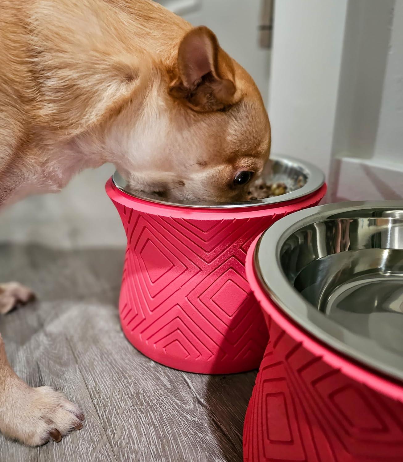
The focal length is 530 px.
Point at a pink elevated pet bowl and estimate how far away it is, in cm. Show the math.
Position in the image: (200, 272)
Edge pixels: (154, 359), (274, 160)
Size in the image = √((274 - 154)² + (359 - 160)²) = 232 px
Actual size ≈ 16.5 cm
Distance from the camera = focal length · actual size / size in the image = 530 · 16.5 / 232 = 37.7 cm
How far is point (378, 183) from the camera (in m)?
0.440
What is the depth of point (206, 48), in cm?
32.5
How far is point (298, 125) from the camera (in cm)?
49.7
